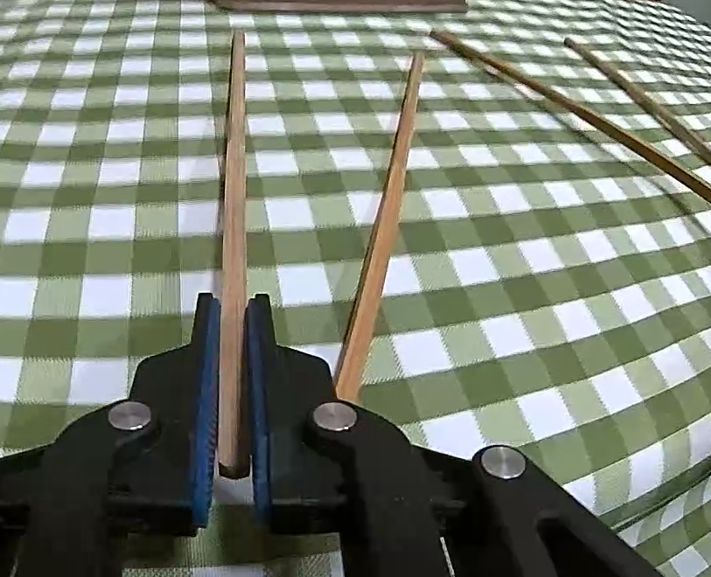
Please tell me the depth of pixel column 362, row 279 as seen from the camera. Tell me briefly.

Maybe 163 mm.

Is pixel column 427, row 398 less than 70 mm out from the lens? Answer yes or no.

No

How far does the camera sit from pixel column 658, row 288? Answer in a sentence.

It's about 187 mm away.

Estimate the extra distance from the camera to pixel column 80, row 254 compared with pixel column 269, row 443. Tell me briefly.

Looks like 72 mm.

As seen in the photo, which lies farther from the camera: pixel column 315, row 89 or pixel column 258, row 179? Answer in a sentence.

It's pixel column 315, row 89.

